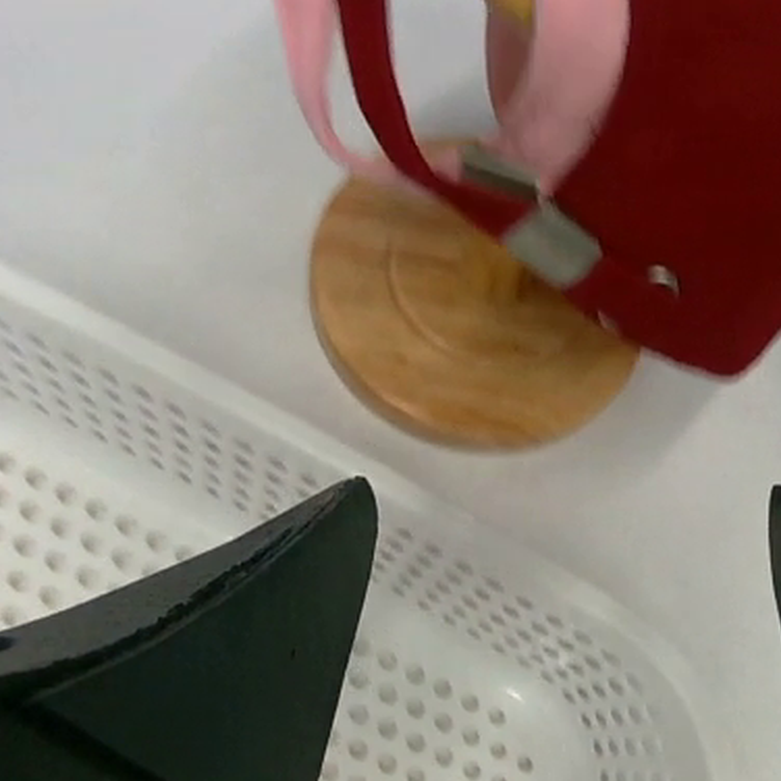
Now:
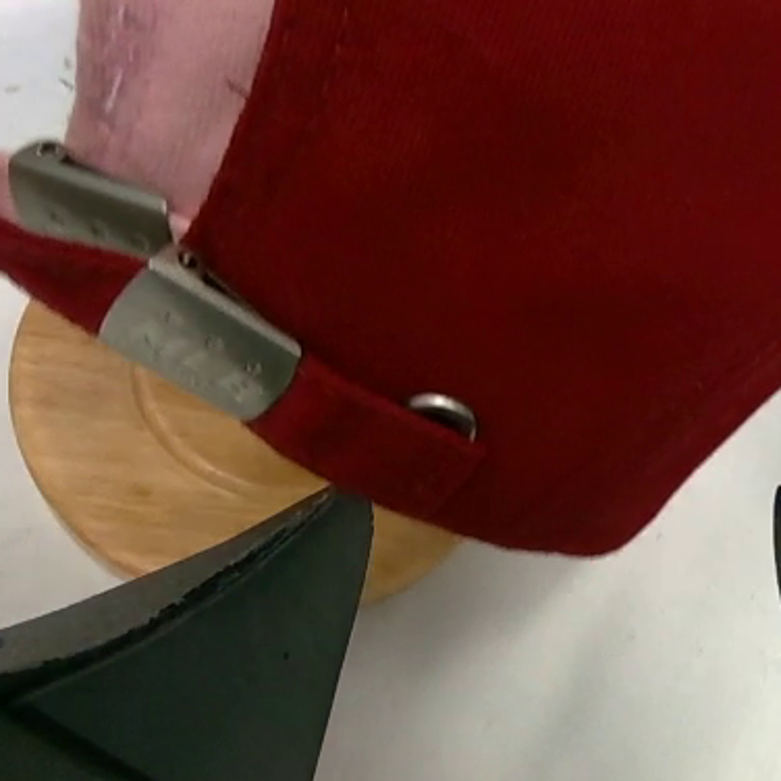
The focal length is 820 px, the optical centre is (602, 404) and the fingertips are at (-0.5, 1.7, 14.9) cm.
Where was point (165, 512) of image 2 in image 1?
[415, 372]
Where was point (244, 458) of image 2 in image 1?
[464, 337]
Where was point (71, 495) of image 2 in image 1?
[356, 360]
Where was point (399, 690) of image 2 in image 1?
[587, 489]
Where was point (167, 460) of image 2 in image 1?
[415, 338]
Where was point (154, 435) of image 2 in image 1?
[406, 321]
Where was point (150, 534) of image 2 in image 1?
[407, 387]
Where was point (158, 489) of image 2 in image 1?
[410, 357]
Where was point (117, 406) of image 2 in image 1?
[381, 301]
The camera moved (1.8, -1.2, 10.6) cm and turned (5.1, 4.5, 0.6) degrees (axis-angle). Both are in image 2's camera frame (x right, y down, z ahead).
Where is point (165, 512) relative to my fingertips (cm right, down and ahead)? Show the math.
Match in image 1: (415, 372)
Lens distortion: small
With the camera's turn undone = (415, 372) rotated by (-5.1, -4.5, -0.6) degrees = (346, 448)
Shift in x = 346 - 165 = 181 px
Pixels from centre = 346 - 602 = -256 px
Depth = (focal length · move right - pixels from centre · move ahead) / shift = (820 · 1.8 - (-256) · 10.6) / 181 = (1476 - (-2713.6)) / 181 = 4189.6 / 181 = 23.1 cm
Right of the camera ≈ -12.5 cm
Down from the camera ≈ 3.1 cm
Offset = (right, down, depth) - fingertips = (-12.5, 3.1, 23.1) - (-0.5, 1.7, 14.9) = (-12.0, 1.4, 8.2) cm
Between the fingers? no
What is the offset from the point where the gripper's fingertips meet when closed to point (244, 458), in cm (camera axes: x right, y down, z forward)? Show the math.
Match in image 1: (464, 337)
Lens distortion: small
With the camera's turn undone = (464, 337) rotated by (-5.1, -4.5, -0.6) degrees = (397, 411)
Shift in x = 397 - 244 = 153 px
Pixels from centre = 397 - 602 = -205 px
Depth = (focal length · move right - pixels from centre · move ahead) / shift = (820 · 1.8 - (-205) · 10.6) / 153 = (1476 - (-2173)) / 153 = 3649 / 153 = 23.8 cm
Right of the camera = (x - centre x) · depth / focal length = (244 - 602) · 23.8 / 820 = -10.4 cm
Down from the camera = (y - centre y) · depth / focal length = (458 - 404) · 23.8 / 820 = 1.6 cm
Offset = (right, down, depth) - fingertips = (-10.4, 1.6, 23.8) - (-0.5, 1.7, 14.9) = (-9.9, -0.1, 8.9) cm
Between the fingers? no
